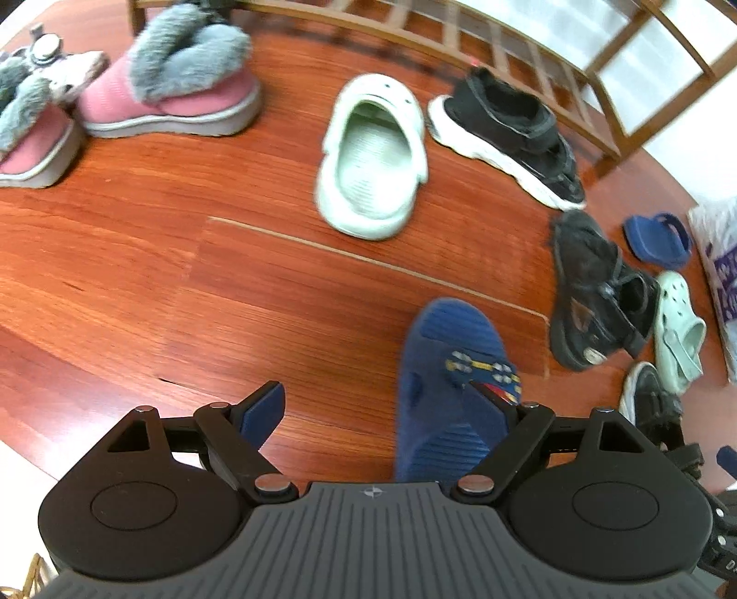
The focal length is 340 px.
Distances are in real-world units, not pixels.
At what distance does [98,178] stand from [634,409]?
1.821 feet

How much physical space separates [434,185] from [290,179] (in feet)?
0.420

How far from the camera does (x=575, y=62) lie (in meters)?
0.422

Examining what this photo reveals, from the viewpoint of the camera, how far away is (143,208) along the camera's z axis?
0.716 ft

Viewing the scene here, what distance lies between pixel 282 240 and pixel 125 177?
0.517 feet

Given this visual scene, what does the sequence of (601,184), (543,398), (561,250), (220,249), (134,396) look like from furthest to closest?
1. (601,184)
2. (561,250)
3. (543,398)
4. (220,249)
5. (134,396)

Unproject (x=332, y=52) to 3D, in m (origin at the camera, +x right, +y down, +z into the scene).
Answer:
(-0.050, -0.296, 0.325)

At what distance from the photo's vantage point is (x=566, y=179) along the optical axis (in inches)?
11.68

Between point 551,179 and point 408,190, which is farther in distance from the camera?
point 551,179

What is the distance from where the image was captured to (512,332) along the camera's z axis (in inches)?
10.78

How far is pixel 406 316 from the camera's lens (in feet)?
0.826

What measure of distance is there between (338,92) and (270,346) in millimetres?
261

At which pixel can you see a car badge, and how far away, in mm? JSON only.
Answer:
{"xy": [452, 368], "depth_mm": 197}

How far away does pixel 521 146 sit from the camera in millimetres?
273

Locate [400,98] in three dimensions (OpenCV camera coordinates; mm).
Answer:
(22, -183, 267)

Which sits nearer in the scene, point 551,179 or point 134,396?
point 134,396

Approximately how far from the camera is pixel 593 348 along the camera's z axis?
0.241m

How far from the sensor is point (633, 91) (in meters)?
0.416
